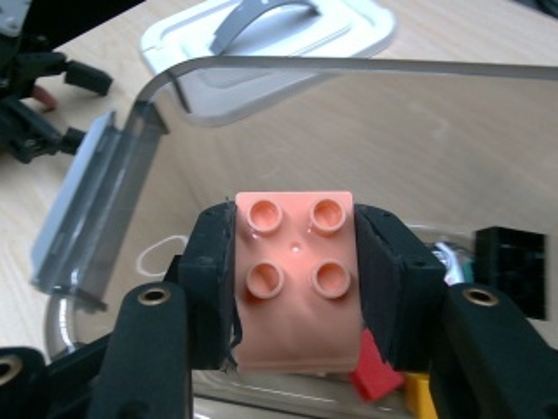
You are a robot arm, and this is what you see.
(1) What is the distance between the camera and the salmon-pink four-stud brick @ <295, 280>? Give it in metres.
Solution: 0.105
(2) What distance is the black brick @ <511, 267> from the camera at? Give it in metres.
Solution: 0.214
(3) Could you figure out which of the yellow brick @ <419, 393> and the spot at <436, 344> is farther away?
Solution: yellow brick @ <419, 393>
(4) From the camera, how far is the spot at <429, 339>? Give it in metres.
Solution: 0.079
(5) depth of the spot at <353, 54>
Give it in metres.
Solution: 0.370
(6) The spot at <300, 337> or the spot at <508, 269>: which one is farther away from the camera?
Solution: spot at <508, 269>
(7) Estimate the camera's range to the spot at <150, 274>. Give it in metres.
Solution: 0.192
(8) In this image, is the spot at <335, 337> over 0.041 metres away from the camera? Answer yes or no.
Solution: Yes.
